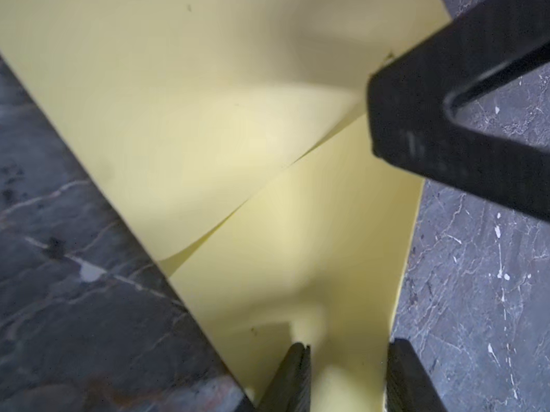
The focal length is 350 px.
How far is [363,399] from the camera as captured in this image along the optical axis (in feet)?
0.361

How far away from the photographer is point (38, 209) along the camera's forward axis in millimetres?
82

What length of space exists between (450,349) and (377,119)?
10.9cm

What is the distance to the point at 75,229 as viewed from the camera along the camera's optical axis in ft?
0.277

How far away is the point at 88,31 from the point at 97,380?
6.9cm

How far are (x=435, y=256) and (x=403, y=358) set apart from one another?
59 millimetres

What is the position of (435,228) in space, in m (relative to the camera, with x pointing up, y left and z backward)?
(-0.009, -0.065, -0.132)

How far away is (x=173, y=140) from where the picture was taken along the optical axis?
89 mm

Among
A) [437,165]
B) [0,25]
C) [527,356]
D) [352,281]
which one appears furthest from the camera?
[527,356]

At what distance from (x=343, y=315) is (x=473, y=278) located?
0.231ft

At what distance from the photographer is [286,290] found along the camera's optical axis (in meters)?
0.101

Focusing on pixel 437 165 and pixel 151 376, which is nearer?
pixel 437 165

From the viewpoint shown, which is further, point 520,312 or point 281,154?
point 520,312

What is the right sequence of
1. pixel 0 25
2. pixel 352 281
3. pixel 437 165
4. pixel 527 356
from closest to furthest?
pixel 437 165 < pixel 0 25 < pixel 352 281 < pixel 527 356

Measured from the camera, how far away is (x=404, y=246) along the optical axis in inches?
4.83

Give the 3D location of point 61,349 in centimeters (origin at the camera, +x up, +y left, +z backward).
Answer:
(-2.6, 4.0, -8.3)

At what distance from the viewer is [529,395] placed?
0.151 m

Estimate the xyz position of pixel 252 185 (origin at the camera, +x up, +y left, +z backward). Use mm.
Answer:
(6, 5, -97)

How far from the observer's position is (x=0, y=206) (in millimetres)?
80

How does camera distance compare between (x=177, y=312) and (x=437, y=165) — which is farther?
(x=177, y=312)

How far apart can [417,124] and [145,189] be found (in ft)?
0.207

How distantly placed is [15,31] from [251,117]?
49 mm

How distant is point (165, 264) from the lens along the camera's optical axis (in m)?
0.091
